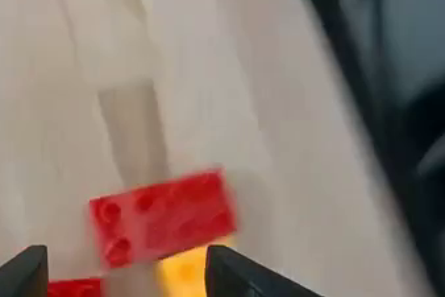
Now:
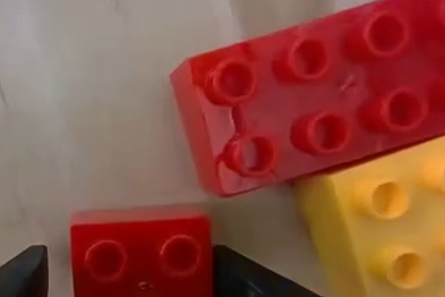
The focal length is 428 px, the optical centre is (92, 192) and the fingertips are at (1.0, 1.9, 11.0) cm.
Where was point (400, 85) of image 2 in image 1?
[189, 217]
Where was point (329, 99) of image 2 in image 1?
[157, 223]
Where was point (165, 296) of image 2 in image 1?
out of view
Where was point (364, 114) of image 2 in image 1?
[172, 230]
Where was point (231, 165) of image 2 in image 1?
[112, 253]
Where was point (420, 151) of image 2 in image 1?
[200, 249]
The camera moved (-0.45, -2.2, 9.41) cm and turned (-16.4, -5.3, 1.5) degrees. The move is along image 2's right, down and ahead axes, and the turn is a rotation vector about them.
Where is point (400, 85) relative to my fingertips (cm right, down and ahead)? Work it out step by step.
Same point in image 1: (189, 217)
Lens distortion: small
Corrected for the turn = (189, 217) rotated by (16.4, 5.3, -1.5) degrees = (234, 88)
Shift in x = 234 - 400 = -166 px
Pixels from centre = 234 - 92 = 142 px
Depth = (focal length · move right - pixels from centre · move ahead) / shift = (428 · (-0.45) - 142 · 9.41) / (-166) = (-192.6 - 1336.22) / (-166) = -1528.82 / (-166) = 9.2 cm
Right of the camera = (x - centre x) · depth / focal length = (400 - 92) · 9.2 / 428 = 6.6 cm
Down from the camera = (y - centre y) · depth / focal length = (85 - 192) · 9.2 / 428 = -2.3 cm
From the fingertips = (right, down, depth) - fingertips = (6.6, -2.3, 9.2) - (1.0, 1.9, 11.0) = (5.6, -4.2, -1.8) cm
Between the fingers? no
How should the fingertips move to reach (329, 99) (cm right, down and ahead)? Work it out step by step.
Same point in image 1: (157, 223)
Lens distortion: small
Corrected for the turn = (157, 223) rotated by (16.4, 5.3, -1.5) degrees = (199, 96)
Shift in x = 199 - 329 = -130 px
Pixels from centre = 199 - 92 = 107 px
Depth = (focal length · move right - pixels from centre · move ahead) / shift = (428 · (-0.45) - 107 · 9.41) / (-130) = (-192.6 - 1006.87) / (-130) = -1199.47 / (-130) = 9.2 cm
Right of the camera = (x - centre x) · depth / focal length = (329 - 92) · 9.2 / 428 = 5.1 cm
Down from the camera = (y - centre y) · depth / focal length = (99 - 192) · 9.2 / 428 = -2.0 cm
From the fingertips = (right, down, depth) - fingertips = (5.1, -2.0, 9.2) - (1.0, 1.9, 11.0) = (4.1, -3.9, -1.8) cm
Between the fingers? no
